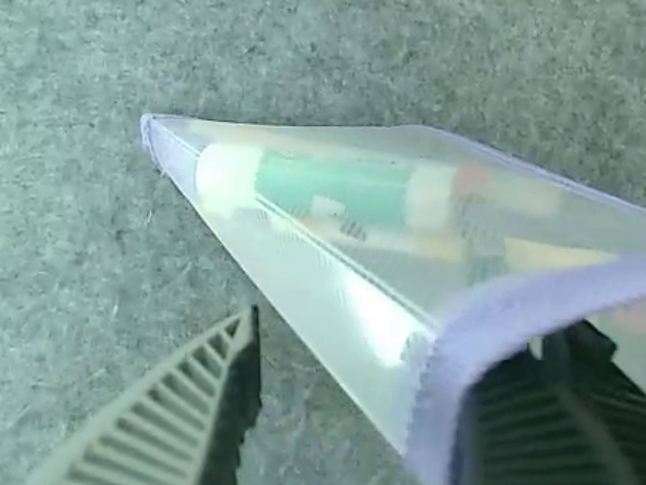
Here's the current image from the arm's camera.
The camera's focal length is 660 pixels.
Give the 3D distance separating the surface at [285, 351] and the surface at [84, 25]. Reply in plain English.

Straight-line distance, the surface at [285, 351] to the surface at [84, 25]: 16.7 cm.

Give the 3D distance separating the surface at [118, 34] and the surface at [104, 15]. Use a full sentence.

The estimated distance from the surface at [104, 15] to the surface at [118, 34] is 1.0 cm.

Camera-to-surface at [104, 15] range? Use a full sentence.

The camera is separated from the surface at [104, 15] by 28.4 cm.

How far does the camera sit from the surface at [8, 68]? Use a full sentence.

The surface at [8, 68] is at a depth of 27.2 cm.

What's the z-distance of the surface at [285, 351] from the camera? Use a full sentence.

From where the picture was taken, the surface at [285, 351] is about 30.1 cm away.

